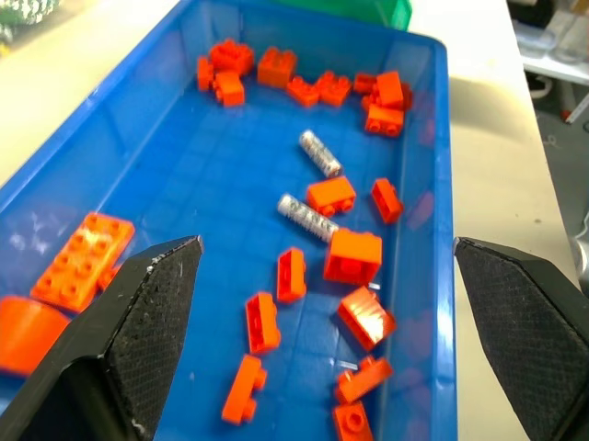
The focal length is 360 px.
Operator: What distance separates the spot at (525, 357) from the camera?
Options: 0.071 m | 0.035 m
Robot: 0.071 m
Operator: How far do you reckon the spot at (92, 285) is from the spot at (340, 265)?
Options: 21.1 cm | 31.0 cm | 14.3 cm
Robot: 14.3 cm
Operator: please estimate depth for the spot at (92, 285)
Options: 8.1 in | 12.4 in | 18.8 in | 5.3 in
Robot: 8.1 in
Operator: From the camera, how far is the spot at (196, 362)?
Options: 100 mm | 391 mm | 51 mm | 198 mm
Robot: 198 mm
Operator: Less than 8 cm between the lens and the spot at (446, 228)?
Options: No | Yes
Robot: No
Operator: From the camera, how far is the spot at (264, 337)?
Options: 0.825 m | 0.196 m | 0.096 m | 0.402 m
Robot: 0.196 m
